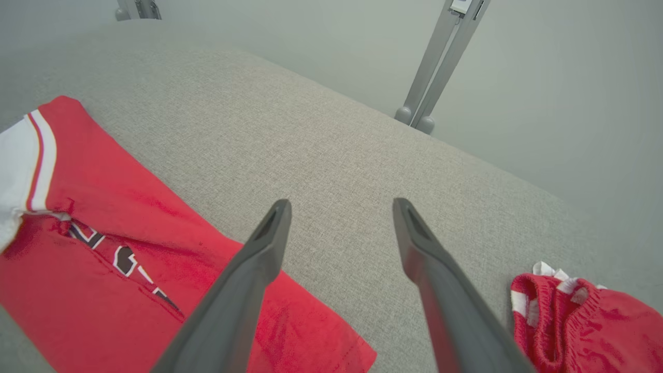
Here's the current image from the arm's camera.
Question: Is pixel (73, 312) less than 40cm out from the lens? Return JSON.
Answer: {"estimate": true}

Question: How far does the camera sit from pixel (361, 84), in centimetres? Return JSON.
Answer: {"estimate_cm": 69.8}

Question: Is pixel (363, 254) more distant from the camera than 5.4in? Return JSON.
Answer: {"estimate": true}

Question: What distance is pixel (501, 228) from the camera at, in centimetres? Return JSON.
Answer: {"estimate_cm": 29.4}

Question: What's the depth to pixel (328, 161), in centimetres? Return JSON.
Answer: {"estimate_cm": 30.9}

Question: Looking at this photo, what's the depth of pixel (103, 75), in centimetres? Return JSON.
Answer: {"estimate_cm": 35.5}

